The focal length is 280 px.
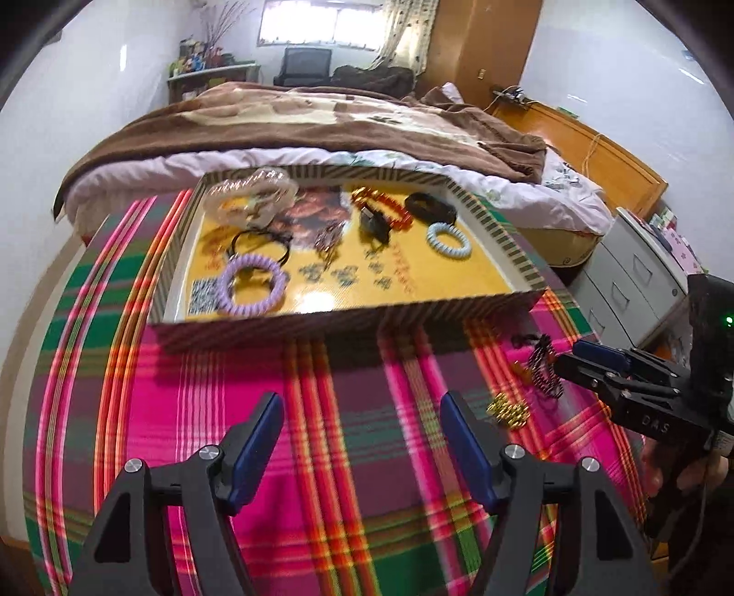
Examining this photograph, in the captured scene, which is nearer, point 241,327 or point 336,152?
point 241,327

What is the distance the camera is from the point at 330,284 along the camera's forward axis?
0.222 metres

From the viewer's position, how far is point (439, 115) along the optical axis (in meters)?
1.322

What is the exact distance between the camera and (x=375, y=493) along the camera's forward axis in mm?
136

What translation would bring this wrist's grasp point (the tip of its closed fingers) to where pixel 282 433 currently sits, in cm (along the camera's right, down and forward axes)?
(-4.6, 3.0, 1.8)

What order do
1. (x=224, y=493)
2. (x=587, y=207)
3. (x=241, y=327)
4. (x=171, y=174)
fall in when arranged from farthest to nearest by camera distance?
(x=587, y=207) > (x=171, y=174) > (x=241, y=327) > (x=224, y=493)

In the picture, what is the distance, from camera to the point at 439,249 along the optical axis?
10.75 inches

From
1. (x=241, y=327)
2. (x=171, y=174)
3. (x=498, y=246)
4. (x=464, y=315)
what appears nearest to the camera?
(x=241, y=327)

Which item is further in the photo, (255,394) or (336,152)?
(336,152)

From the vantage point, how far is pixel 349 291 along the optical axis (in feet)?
0.724

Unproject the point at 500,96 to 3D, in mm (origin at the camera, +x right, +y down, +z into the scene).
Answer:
(1000, -1638, 1382)

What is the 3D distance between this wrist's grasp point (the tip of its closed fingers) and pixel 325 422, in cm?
4.4

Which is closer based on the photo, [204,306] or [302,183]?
[204,306]

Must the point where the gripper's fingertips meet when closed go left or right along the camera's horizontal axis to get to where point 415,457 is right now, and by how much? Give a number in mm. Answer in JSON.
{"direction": "right", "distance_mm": 31}

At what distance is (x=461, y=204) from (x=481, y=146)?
3.168ft

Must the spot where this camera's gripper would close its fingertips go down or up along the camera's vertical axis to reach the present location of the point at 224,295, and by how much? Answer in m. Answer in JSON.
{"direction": "up", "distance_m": 0.053}

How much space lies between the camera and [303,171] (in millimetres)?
305

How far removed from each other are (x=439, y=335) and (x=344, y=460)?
0.118 m

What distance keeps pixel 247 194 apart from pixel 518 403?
0.288 metres

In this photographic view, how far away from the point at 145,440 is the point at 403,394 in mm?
171

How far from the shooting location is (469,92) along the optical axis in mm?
1448

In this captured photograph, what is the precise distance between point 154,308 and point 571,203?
1150 mm

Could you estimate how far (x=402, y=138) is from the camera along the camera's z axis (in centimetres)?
76.8

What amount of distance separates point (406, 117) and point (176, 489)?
1420 mm

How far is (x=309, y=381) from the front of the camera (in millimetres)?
173

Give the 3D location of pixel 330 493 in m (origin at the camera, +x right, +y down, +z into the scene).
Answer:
(-0.018, 0.094, 0.132)

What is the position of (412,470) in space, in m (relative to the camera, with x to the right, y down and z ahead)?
(0.028, 0.088, 0.147)
